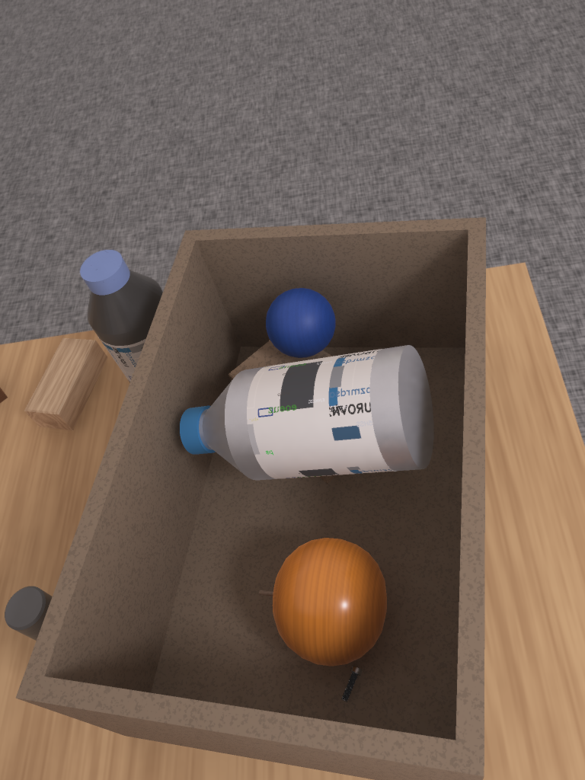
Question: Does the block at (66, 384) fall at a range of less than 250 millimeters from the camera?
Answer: no

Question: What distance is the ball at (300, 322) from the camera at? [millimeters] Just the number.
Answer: 419

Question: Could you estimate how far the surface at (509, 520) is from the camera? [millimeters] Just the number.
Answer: 413

